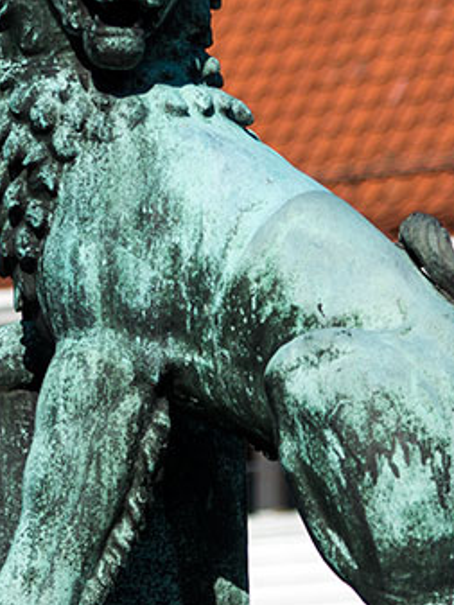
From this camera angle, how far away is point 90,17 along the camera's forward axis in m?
8.29

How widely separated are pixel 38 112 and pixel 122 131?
0.16 metres

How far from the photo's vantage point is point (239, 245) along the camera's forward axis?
8.11 metres

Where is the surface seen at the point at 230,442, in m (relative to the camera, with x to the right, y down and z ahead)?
(0.01, 0.24, 8.67)

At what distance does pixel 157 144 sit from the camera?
327 inches

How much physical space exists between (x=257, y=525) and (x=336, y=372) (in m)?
27.7

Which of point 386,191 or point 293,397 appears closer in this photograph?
point 293,397

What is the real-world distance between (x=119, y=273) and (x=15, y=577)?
53cm

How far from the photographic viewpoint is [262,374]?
8085mm

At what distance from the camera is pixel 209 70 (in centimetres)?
865

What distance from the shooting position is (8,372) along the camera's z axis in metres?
8.88

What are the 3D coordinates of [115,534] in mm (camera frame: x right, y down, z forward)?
(-181, 377, 8196)

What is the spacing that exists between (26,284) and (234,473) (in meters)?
0.50

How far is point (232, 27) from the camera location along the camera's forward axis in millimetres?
37502

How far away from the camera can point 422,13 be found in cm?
3622

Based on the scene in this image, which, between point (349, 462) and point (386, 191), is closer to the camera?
point (349, 462)

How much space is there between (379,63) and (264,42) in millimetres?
1389

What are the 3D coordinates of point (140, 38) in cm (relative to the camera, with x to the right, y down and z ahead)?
(-14, -44, 828)

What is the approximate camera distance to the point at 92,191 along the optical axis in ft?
27.3

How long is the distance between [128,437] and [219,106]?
0.67 meters
